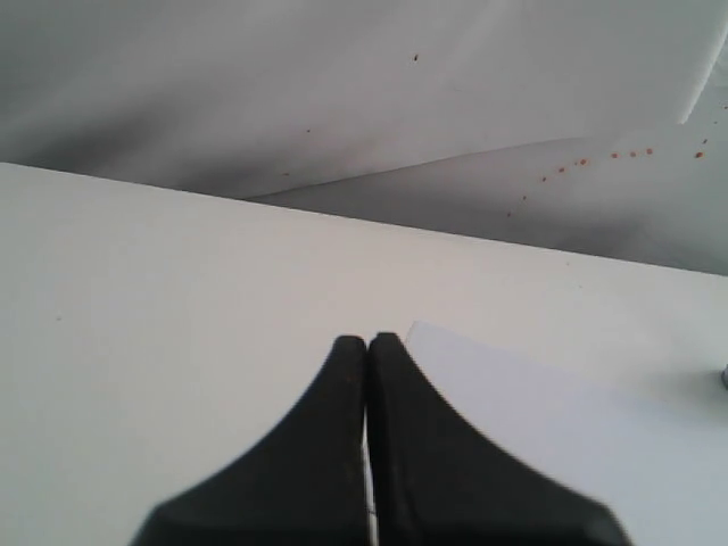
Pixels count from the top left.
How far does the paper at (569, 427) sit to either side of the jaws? The lateral shift required before the jaws line up with the paper at (569, 427) is 17.2 centimeters right.
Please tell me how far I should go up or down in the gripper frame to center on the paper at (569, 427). For the arm to point straight at the paper at (569, 427), its up/down shift in the end effector's frame is 23.6 centimeters down.
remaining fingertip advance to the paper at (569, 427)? In the pointing direction, the distance still to close between the jaws and the paper at (569, 427) is 29.1 centimeters.
